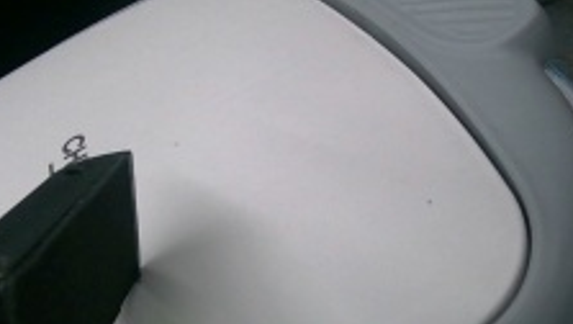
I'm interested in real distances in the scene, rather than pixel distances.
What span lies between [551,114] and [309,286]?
52 millimetres

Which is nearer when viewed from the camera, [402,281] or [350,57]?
[402,281]

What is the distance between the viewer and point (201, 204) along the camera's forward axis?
0.384 ft

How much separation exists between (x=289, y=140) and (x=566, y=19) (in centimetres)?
161.4

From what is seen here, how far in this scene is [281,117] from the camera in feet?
0.418

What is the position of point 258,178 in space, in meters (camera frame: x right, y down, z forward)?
(-0.006, 0.003, 0.115)

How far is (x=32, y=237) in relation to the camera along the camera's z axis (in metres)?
0.071

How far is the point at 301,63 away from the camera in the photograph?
138 millimetres

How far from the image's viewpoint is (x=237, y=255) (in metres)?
0.101

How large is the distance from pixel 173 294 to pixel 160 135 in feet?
0.183

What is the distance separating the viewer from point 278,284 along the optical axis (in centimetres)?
9.5

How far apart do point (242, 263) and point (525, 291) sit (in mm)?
47

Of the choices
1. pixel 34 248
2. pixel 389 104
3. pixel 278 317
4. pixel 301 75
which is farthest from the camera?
pixel 301 75

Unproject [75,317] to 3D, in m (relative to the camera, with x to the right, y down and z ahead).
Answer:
(-0.029, 0.021, 0.079)

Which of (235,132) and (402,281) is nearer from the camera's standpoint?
(402,281)

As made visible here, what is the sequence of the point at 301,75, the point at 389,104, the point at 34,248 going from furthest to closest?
the point at 301,75
the point at 389,104
the point at 34,248

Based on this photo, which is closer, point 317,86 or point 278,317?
point 278,317

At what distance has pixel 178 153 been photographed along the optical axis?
13.5 centimetres

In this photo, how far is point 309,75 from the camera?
0.134 m

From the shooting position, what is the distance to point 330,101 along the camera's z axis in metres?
0.124

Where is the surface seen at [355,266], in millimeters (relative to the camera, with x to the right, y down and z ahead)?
(12, 17, 93)
